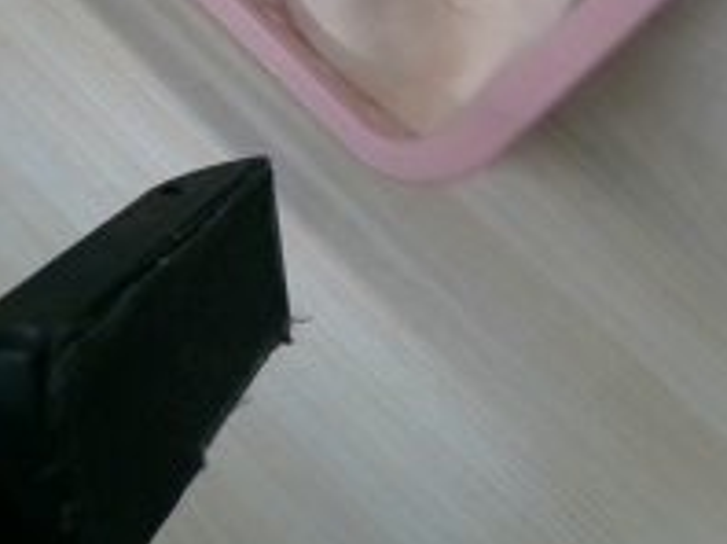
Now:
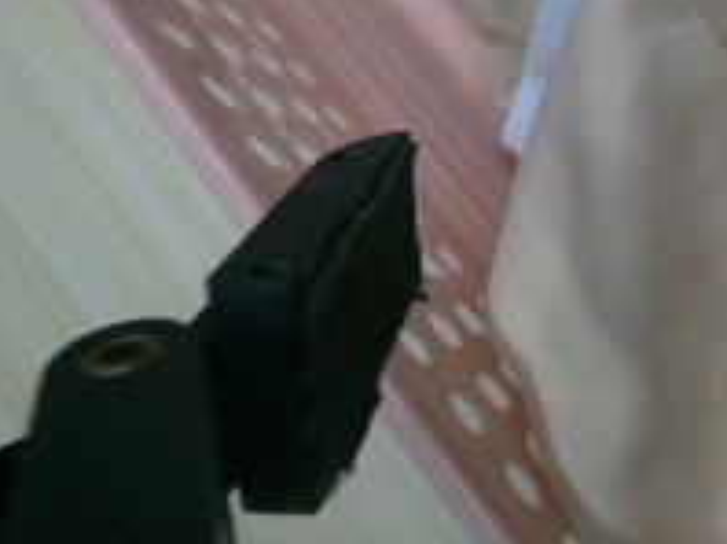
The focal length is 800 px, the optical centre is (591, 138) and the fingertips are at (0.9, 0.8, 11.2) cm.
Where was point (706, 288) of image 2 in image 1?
out of view
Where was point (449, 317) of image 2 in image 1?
out of view
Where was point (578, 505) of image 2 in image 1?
[315, 28]
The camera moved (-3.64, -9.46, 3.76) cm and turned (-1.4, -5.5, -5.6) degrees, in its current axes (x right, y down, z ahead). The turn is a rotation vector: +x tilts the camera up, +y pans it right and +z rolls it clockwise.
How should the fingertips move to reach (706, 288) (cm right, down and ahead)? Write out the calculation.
Match in image 1: out of view, so can't triangulate
Estimated depth ≈ 15.9 cm
Right of the camera = (x - centre x) · depth / focal length = (706 - 591) · 15.9 / 800 = 2.3 cm
Down from the camera = (y - centre y) · depth / focal length = (288 - 138) · 15.9 / 800 = 3.0 cm
From the fingertips = (right, down, depth) - fingertips = (2.3, 3.0, 15.9) - (0.9, 0.8, 11.2) = (1.4, 2.2, 4.7) cm
Is that point where the fingertips would close? no
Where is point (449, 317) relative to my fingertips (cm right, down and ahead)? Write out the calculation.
Match in image 1: out of view, so can't triangulate
Estimated depth ≈ 16.3 cm
Right of the camera = (x - centre x) · depth / focal length = (449 - 591) · 16.3 / 800 = -2.9 cm
Down from the camera = (y - centre y) · depth / focal length = (317 - 138) · 16.3 / 800 = 3.6 cm
From the fingertips = (right, down, depth) - fingertips = (-2.9, 3.6, 16.3) - (0.9, 0.8, 11.2) = (-3.8, 2.8, 5.1) cm
Is that point where the fingertips would close? no
